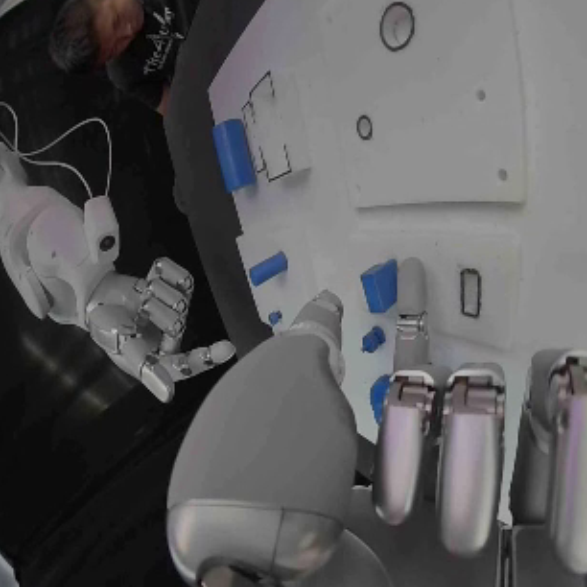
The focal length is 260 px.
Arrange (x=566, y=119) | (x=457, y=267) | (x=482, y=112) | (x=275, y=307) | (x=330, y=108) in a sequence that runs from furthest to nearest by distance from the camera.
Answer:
1. (x=275, y=307)
2. (x=330, y=108)
3. (x=457, y=267)
4. (x=482, y=112)
5. (x=566, y=119)

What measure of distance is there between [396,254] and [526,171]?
0.284 ft

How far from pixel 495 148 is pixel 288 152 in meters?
0.15

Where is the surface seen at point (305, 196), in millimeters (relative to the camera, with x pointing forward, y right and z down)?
(227, 9, -68)

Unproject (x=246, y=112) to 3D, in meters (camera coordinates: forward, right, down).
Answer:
(0.236, -0.051, -0.139)

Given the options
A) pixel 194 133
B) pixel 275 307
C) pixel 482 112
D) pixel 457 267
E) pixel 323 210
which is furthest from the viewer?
pixel 194 133

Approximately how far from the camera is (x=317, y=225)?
0.747 ft

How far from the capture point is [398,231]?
15.3 cm

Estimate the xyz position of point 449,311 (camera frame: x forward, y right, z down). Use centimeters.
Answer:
(13.2, 9.0, 0.7)

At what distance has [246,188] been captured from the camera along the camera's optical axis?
326 mm

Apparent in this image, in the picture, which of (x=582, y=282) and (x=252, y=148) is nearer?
(x=582, y=282)

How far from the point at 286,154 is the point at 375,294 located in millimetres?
113

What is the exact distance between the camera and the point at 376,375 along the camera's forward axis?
23.1 centimetres

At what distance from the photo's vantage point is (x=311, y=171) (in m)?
0.21

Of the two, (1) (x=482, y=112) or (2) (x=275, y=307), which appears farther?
(2) (x=275, y=307)

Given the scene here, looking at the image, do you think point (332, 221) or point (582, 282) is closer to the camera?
point (582, 282)

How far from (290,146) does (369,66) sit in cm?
8.2

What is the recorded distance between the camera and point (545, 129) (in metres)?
0.07

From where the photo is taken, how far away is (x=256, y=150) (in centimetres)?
25.6

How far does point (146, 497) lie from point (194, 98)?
877 mm

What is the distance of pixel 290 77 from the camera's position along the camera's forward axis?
0.606ft

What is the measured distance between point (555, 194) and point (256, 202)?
291mm

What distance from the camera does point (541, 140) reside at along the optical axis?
70 millimetres
